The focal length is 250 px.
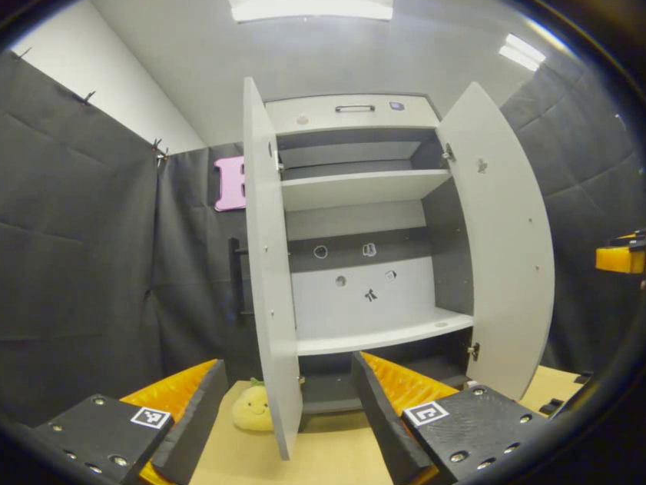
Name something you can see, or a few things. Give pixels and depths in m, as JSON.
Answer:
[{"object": "yellow plush toy", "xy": [253, 407], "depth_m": 0.515}]

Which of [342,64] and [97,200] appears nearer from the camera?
[97,200]

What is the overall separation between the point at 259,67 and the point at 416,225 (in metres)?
1.991

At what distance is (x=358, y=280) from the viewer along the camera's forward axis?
0.827 metres

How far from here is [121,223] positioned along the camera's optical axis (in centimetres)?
77.0

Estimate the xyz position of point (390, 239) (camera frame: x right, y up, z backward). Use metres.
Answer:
(0.239, 0.012, -0.843)

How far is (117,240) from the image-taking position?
2.412 ft

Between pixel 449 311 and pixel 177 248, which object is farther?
pixel 177 248

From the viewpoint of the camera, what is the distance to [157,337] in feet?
2.701

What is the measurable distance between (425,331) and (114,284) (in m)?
1.064

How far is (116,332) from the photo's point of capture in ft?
2.040

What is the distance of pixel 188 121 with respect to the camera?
6.955 feet

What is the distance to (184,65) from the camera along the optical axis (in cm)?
131.5

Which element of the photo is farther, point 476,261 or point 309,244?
point 309,244

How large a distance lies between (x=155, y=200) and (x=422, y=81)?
2.558 meters

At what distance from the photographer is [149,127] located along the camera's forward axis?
1.343 meters

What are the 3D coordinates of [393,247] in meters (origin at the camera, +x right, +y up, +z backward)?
(0.250, -0.019, -0.841)

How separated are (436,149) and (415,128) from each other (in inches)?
3.78
